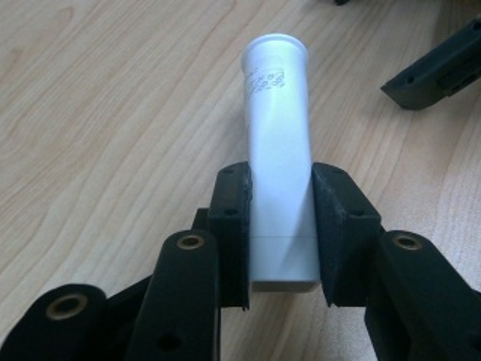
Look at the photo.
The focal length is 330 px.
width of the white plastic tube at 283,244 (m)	0.017
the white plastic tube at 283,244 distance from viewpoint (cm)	8.4
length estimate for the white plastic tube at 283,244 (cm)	7.8
